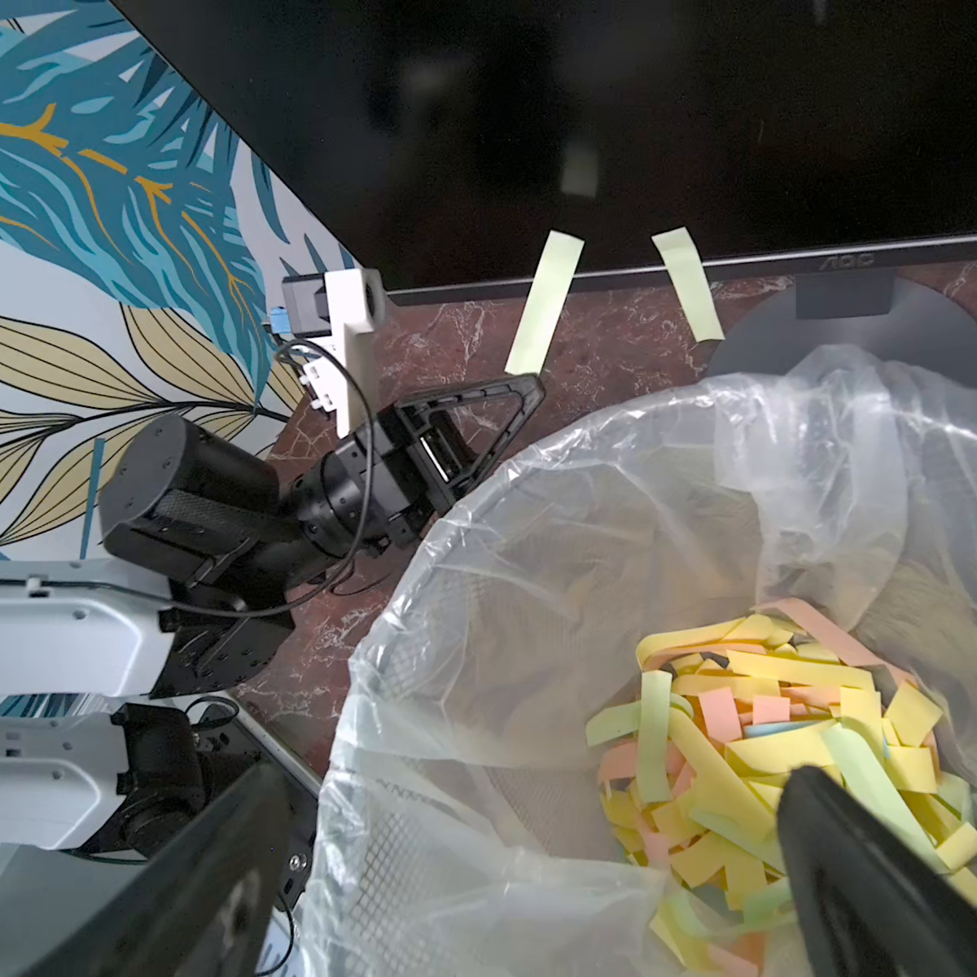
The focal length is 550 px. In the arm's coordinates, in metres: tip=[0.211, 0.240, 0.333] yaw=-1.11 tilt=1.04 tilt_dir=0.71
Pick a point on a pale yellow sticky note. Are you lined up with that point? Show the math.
Pale yellow sticky note: at (676, 249)
Spot straight below the gripper: (717, 814)
Error right in the image: about 0.036 m, ignoring height (the point only appears left of the landing spot because of the viewpoint)
Error up in the image: about 0.246 m
Image right, in the arm's axes = (cos(yaw), sin(yaw)) = (cos(-1.11), sin(-1.11)) = (0.445, -0.896)
Image up, in the arm's axes = (-sin(yaw), cos(yaw)) = (0.896, 0.445)
Move = error right * image right + error up * image up = 0.036 * (0.445, -0.896) + 0.246 * (0.896, 0.445) = (0.236, 0.077) m
Target = tip + move = (0.211, 0.240) + (0.236, 0.077) = (0.447, 0.317) m
Length of the move = sqrt(0.236^2 + 0.077^2) = 0.248 m
Lined up (within 0.02 m)? 0.248 >= 0.02, so no
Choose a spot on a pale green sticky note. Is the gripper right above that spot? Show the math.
Pale green sticky note: at (654, 680)
Spot straight below the gripper: (717, 814)
Error right in the image: about -0.023 m
Error up in the image: about 0.064 m
Image right, in the arm's axes = (cos(yaw), sin(yaw)) = (cos(-1.11), sin(-1.11)) = (0.445, -0.896)
Image up, in the arm's axes = (-sin(yaw), cos(yaw)) = (0.896, 0.445)
Move = error right * image right + error up * image up = -0.023 * (0.445, -0.896) + 0.064 * (0.896, 0.445) = (0.047, 0.049) m
Target = tip + move = (0.211, 0.240) + (0.047, 0.049) = (0.258, 0.289) m
Length of the move = sqrt(0.047^2 + 0.049^2) = 0.068 m
Lined up (within 0.02 m)? 0.068 >= 0.02, so no
